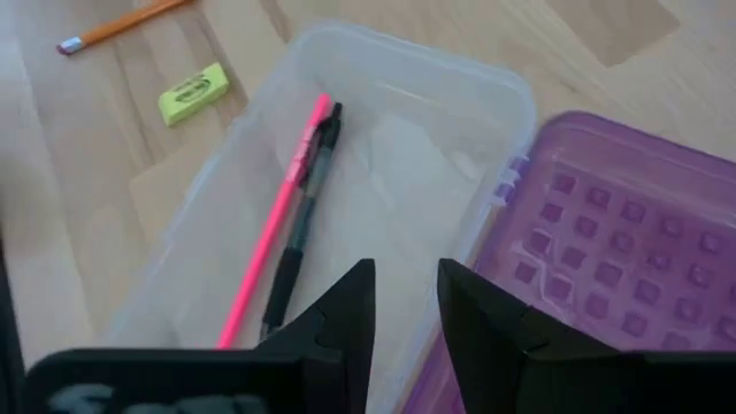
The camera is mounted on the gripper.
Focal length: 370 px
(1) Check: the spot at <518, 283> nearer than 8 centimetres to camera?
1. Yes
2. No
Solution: 2
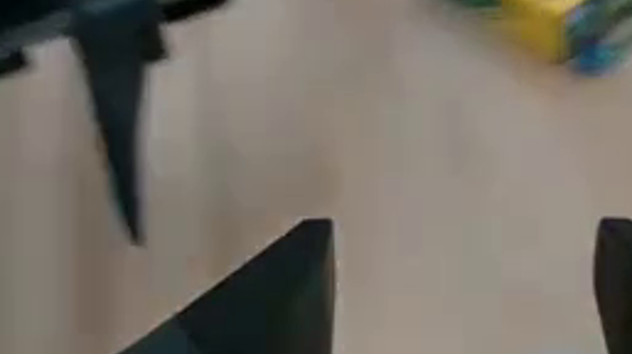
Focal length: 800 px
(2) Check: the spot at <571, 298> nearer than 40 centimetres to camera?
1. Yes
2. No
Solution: 1
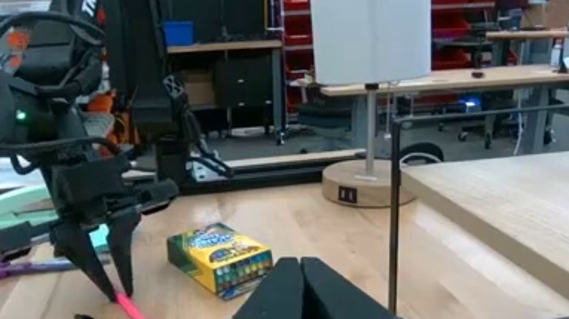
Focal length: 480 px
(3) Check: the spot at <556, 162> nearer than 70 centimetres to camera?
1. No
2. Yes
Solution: 2
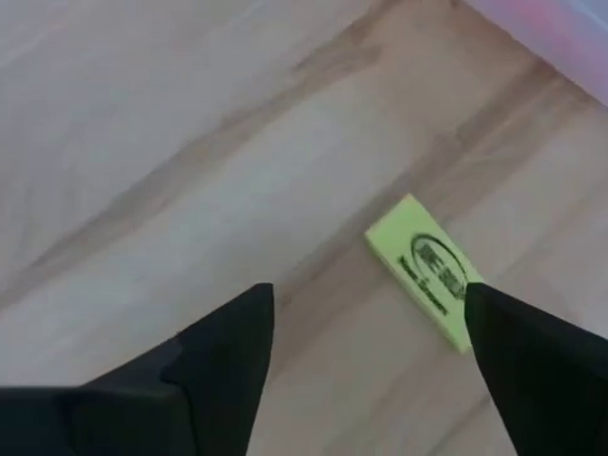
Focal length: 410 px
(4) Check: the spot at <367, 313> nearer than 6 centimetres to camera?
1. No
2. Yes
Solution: 1
